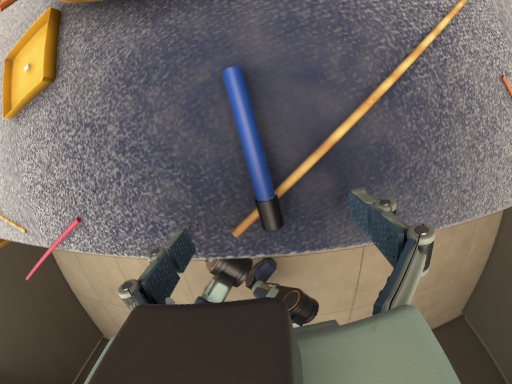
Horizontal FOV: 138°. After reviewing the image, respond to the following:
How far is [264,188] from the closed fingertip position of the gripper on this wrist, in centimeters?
2.9

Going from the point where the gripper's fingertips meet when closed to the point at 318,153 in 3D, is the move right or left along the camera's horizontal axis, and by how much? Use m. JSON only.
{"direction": "right", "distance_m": 0.042}

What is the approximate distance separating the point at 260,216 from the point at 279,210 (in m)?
0.017

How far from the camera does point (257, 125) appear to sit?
0.171 metres

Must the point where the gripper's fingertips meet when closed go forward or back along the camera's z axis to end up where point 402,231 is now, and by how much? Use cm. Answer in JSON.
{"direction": "back", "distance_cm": 7.6}

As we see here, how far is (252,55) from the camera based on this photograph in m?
0.152

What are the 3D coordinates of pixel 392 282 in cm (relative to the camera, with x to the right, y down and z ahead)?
(5.2, 3.4, 6.4)

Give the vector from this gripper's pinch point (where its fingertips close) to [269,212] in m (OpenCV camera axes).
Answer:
(0.001, -0.009, 0.003)

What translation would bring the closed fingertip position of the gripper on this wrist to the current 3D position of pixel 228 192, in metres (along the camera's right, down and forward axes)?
(-0.035, -0.026, 0.021)

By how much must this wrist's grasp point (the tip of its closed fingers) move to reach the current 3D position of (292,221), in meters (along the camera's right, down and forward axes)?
(0.025, 0.002, 0.026)

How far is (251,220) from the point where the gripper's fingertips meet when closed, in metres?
0.024

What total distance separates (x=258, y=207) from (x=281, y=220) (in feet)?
0.076

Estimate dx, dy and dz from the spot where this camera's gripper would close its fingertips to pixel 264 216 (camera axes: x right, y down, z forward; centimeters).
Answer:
(-0.3, -0.6, 0.5)

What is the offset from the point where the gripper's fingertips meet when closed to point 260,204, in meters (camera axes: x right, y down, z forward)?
(-0.006, -0.016, 0.003)

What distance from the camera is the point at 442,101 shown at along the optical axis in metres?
0.146

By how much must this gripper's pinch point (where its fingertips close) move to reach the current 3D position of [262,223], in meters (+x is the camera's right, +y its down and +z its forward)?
(-0.004, 0.001, 0.010)

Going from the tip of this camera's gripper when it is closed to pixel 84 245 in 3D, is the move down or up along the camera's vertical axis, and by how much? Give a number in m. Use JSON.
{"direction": "down", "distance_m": 0.052}

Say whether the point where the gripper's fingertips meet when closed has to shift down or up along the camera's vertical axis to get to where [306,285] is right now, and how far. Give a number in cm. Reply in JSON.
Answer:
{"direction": "down", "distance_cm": 49.3}

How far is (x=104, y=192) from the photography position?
0.660 ft

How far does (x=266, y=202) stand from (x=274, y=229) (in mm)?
25
